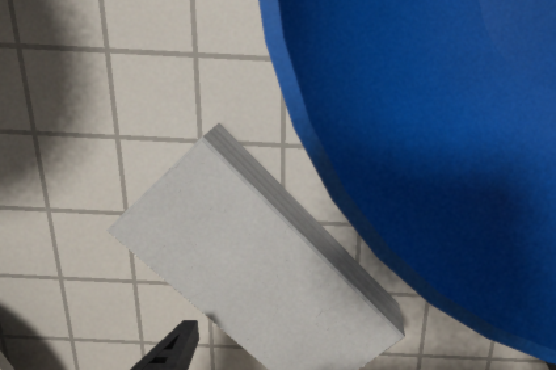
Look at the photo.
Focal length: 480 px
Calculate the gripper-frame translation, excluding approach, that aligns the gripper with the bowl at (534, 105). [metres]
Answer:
0.048 metres right, 0.059 metres up
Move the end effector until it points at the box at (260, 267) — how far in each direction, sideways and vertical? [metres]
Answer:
0.031 metres left, 0.014 metres up
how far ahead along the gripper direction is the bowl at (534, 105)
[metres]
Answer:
about 0.025 metres
